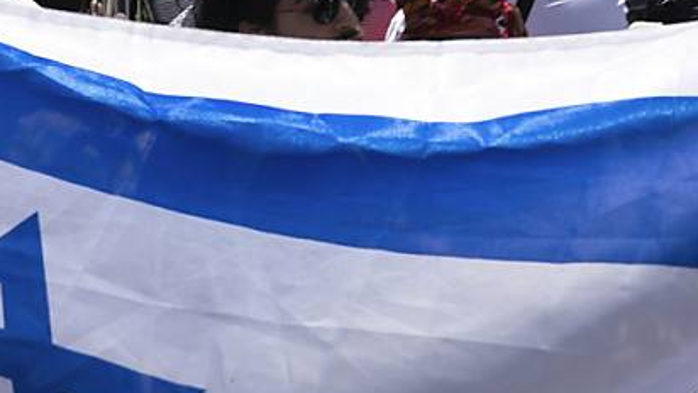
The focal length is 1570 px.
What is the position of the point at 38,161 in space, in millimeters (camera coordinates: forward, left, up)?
(2338, 466, 51)

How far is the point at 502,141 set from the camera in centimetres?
218

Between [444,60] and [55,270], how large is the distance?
25.5 inches

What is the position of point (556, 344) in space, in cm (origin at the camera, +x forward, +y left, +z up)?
(206, -26, -19)

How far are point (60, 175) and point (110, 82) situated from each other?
0.16 metres

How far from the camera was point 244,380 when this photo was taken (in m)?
2.16

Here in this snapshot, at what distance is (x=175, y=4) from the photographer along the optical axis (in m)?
8.98

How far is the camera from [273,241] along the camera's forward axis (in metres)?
2.22

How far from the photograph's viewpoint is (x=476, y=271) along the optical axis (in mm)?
2127

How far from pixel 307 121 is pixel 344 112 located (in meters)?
0.06

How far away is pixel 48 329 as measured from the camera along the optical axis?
2.26 metres

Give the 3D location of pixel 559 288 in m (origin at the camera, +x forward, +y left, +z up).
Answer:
(2.07, -0.27, -0.12)

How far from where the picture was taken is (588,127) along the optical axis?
2145 millimetres

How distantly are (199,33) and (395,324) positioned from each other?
1.93 ft

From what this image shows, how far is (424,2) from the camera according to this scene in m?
3.58

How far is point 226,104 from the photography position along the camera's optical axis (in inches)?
91.4

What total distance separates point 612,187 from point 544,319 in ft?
0.64

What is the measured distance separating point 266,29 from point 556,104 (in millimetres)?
1786
